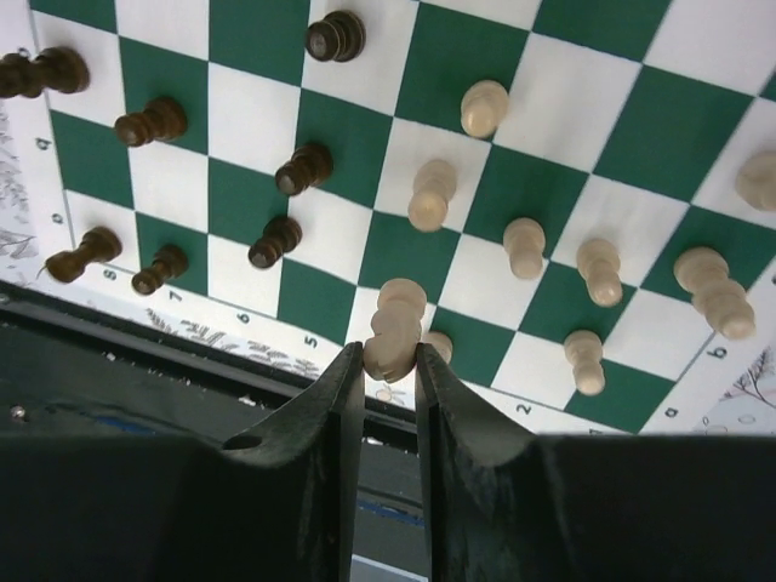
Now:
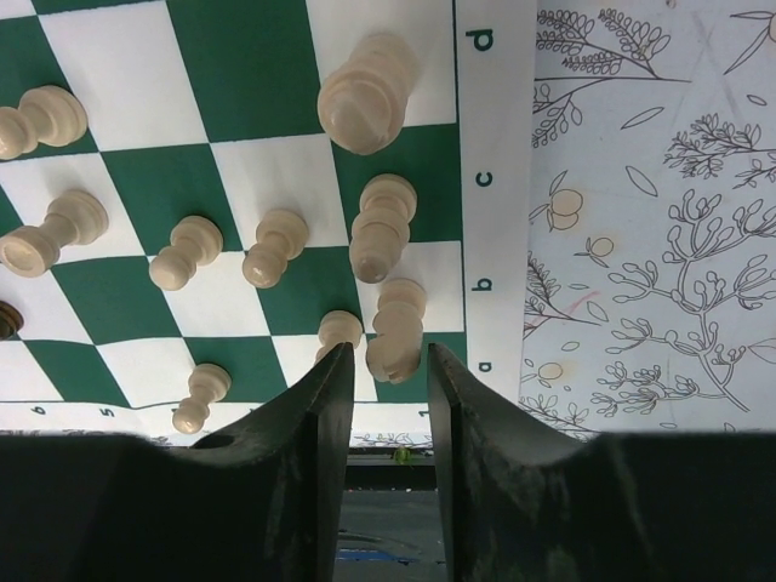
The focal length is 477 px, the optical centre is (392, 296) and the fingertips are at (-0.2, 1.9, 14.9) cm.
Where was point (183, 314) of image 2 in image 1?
[455, 289]
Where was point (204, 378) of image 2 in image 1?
[434, 344]
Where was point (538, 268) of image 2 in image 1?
[767, 355]
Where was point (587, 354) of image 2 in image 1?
[755, 430]
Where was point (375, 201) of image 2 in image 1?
[712, 271]
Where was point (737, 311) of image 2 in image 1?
out of view
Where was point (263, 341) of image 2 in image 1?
[506, 333]
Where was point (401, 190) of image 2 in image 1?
[724, 267]
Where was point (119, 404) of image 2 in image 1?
[330, 338]
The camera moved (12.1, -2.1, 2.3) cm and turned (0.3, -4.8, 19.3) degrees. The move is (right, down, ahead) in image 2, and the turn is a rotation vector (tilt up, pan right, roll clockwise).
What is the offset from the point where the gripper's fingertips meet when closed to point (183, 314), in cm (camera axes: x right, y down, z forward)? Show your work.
In image 1: (455, 289)
Lens distortion: small
Corrected for the turn = (455, 289) rotated by (-0.3, 4.8, -19.3) degrees = (490, 264)
Disparity in x = 490 - 183 = 307 px
Pixels from centre = 490 - 392 = 98 px
Depth = (focal length × move right - pixels from centre × move ahead) / disparity = (477 × 12.1 - 98 × 2.3) / 307 = (5771.7 - 225.4) / 307 = 5546.3 / 307 = 18.1 cm
Right of the camera = (x - centre x) × depth / focal length = (183 - 392) × 18.1 / 477 = -7.9 cm
Down from the camera = (y - centre y) × depth / focal length = (314 - 296) × 18.1 / 477 = 0.7 cm
From the fingertips = (right, down, depth) - fingertips = (-7.9, 0.7, 18.1) - (-0.2, 1.9, 14.9) = (-7.7, -1.2, 3.2) cm
Between the fingers? no
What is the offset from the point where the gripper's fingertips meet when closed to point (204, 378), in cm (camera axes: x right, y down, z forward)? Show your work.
In image 1: (434, 344)
Lens distortion: small
Corrected for the turn = (434, 344) rotated by (-0.3, 4.8, -19.3) degrees = (488, 324)
Disparity in x = 488 - 204 = 284 px
Pixels from centre = 488 - 392 = 96 px
Depth = (focal length × move right - pixels from centre × move ahead) / disparity = (477 × 12.1 - 96 × 2.3) / 284 = (5771.7 - 220.8) / 284 = 5550.9 / 284 = 19.5 cm
Right of the camera = (x - centre x) × depth / focal length = (204 - 392) × 19.5 / 477 = -7.7 cm
Down from the camera = (y - centre y) × depth / focal length = (378 - 296) × 19.5 / 477 = 3.4 cm
From the fingertips = (right, down, depth) - fingertips = (-7.7, 3.4, 19.5) - (-0.2, 1.9, 14.9) = (-7.5, 1.5, 4.6) cm
Between the fingers? no
